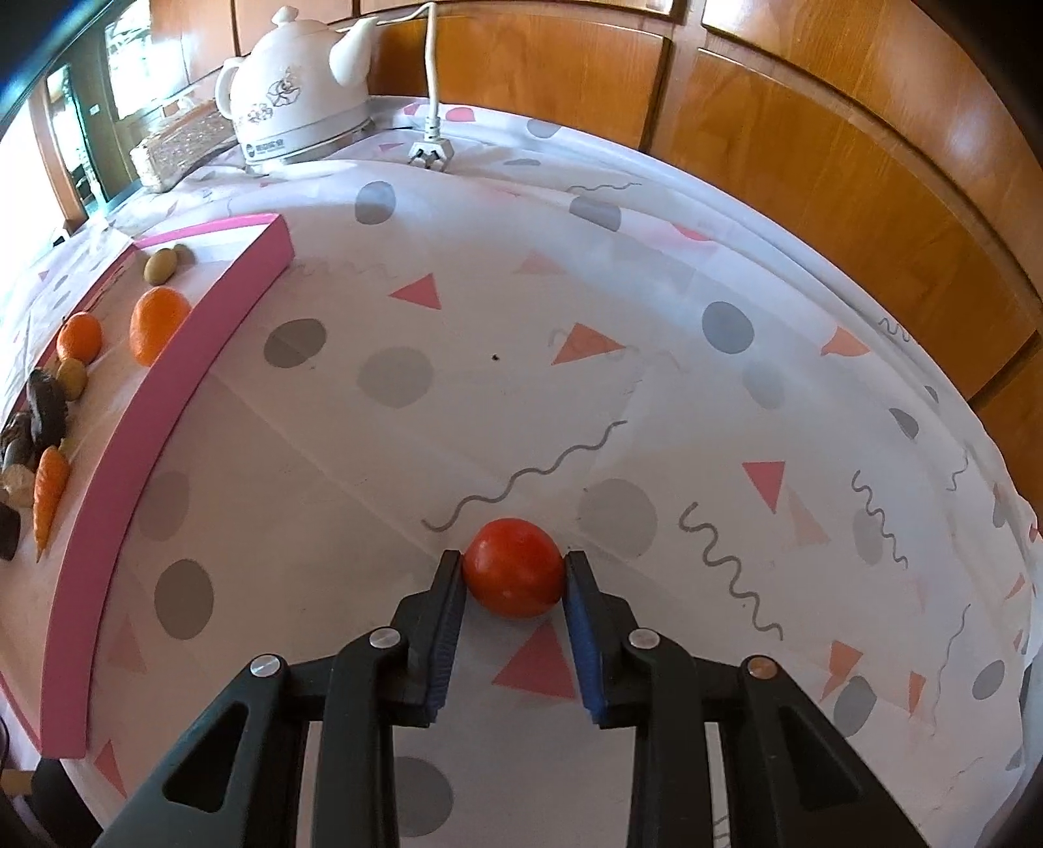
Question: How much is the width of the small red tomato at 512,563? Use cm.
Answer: approximately 2.8 cm

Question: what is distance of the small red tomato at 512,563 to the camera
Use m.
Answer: approximately 0.104 m

